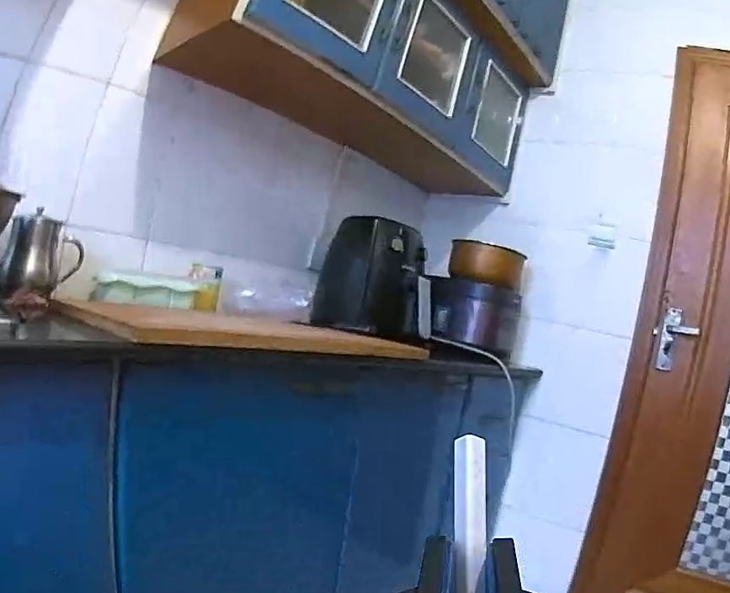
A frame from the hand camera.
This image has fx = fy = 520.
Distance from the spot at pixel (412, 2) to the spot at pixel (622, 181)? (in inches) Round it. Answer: ~32 in.
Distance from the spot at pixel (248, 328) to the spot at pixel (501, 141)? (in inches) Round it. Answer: ~45 in.
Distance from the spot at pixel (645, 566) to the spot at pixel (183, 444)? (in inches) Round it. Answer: ~51 in.
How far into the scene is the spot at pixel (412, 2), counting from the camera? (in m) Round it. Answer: ~1.11 m.
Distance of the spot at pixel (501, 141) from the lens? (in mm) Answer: ~1551 mm.
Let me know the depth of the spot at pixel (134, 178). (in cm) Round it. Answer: ~101 cm.
